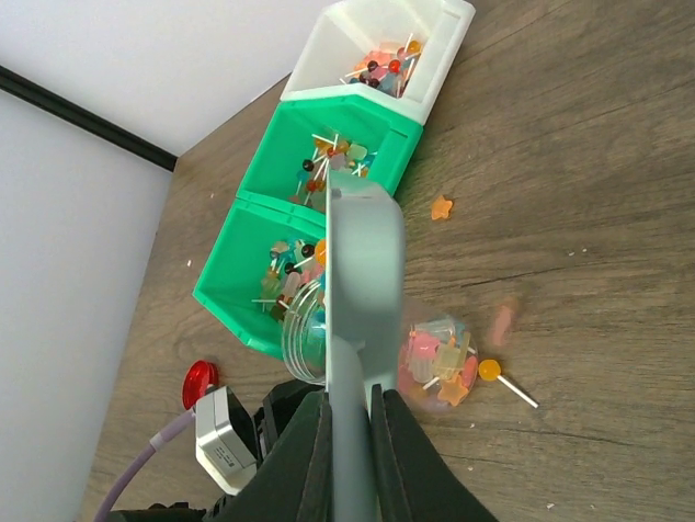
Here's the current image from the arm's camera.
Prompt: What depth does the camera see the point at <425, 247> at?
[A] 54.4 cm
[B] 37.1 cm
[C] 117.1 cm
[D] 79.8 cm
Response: [B]

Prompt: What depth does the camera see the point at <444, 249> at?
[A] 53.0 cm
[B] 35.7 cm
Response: [B]

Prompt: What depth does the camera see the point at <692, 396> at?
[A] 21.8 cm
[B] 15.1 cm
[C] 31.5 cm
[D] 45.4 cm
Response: [A]

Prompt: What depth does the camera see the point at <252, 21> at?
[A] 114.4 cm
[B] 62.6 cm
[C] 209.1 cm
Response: [B]

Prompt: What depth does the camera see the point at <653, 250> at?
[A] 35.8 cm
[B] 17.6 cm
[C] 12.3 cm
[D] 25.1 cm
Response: [D]

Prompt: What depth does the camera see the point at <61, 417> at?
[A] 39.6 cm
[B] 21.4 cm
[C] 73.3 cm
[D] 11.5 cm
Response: [C]

